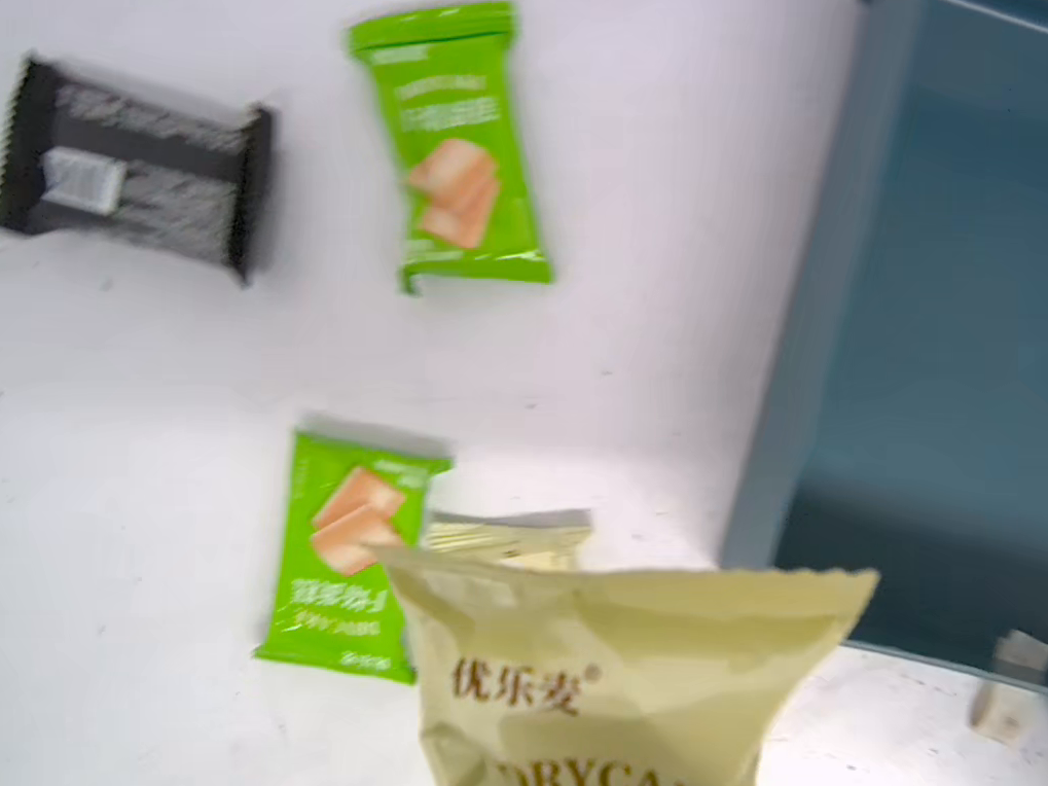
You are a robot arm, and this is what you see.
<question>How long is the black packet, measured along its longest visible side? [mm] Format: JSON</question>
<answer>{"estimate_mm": 82}</answer>
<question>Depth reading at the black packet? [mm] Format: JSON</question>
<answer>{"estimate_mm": 216}</answer>
